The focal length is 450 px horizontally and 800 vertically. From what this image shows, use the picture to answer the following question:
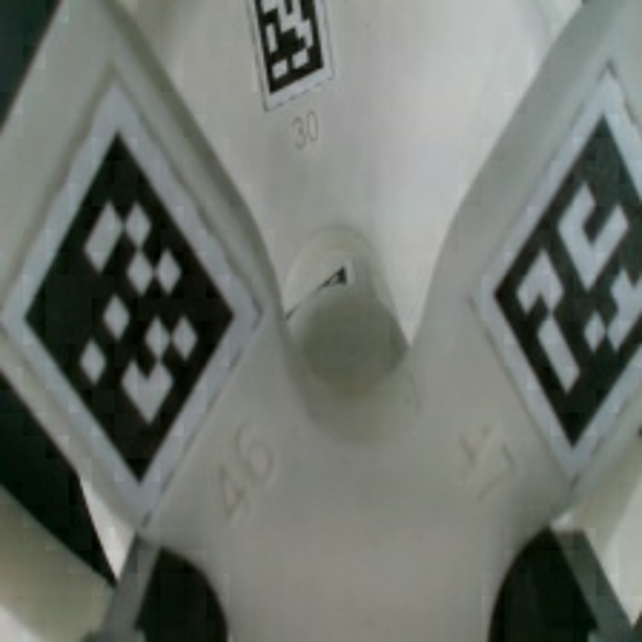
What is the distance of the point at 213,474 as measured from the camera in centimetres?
6.6

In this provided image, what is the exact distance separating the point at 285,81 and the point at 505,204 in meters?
0.116

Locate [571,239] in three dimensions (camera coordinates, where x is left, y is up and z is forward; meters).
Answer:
(-0.033, 0.006, 0.060)

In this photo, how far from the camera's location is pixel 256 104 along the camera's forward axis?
164 millimetres

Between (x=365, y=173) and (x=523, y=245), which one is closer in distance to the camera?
(x=523, y=245)

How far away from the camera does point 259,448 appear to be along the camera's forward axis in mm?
65

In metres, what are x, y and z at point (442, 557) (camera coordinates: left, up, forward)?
(-0.018, -0.021, 0.069)

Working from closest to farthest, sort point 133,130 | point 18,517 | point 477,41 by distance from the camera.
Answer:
point 133,130 < point 477,41 < point 18,517

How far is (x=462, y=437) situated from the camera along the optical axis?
2.58 inches

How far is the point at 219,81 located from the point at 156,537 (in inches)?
4.57

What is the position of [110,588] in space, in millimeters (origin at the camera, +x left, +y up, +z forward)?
(89, -64, 189)

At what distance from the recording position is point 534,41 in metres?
0.158

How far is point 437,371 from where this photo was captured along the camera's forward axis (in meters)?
0.064

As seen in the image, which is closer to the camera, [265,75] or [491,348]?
[491,348]

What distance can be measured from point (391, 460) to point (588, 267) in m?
0.031

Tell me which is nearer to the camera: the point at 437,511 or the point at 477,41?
the point at 437,511

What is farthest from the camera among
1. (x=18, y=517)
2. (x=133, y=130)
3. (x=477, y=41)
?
(x=18, y=517)

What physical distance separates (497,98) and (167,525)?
0.142 m

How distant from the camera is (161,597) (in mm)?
67

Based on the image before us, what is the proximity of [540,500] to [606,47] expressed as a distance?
0.036 m

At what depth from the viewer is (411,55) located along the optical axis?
161 mm

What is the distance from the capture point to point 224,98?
6.45 inches
